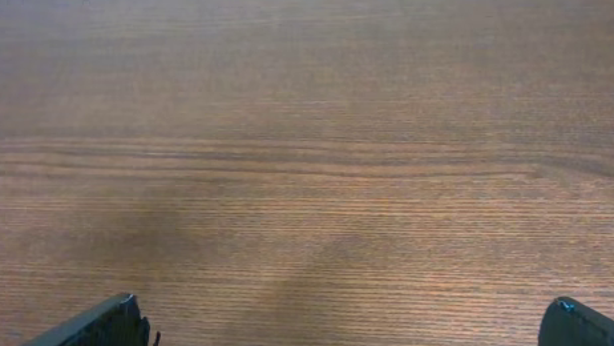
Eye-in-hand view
> Looking at this photo, what's the depth of pixel <316, 190>? A rough figure will do.
27 cm
> From where this photo was taken, how far away is pixel <129, 161>? A rough figure will do.
31 cm
> How far back from the lens is pixel <230, 252>? A rough figure will do.
25 cm
